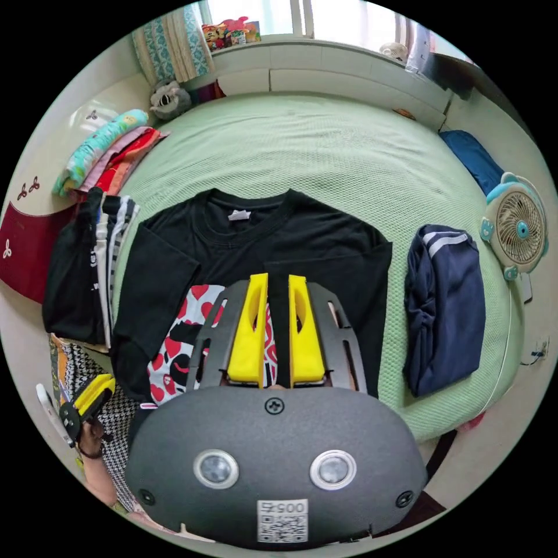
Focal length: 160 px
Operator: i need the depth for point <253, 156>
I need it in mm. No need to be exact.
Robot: 366
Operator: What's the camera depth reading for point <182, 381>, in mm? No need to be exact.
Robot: 226
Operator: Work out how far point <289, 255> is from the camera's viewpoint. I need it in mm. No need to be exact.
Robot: 275
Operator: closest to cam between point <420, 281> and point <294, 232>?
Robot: point <420, 281>
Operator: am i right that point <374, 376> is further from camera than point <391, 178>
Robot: no
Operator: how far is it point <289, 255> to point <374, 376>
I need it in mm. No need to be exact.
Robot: 236
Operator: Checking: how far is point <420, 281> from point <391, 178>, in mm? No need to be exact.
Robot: 306
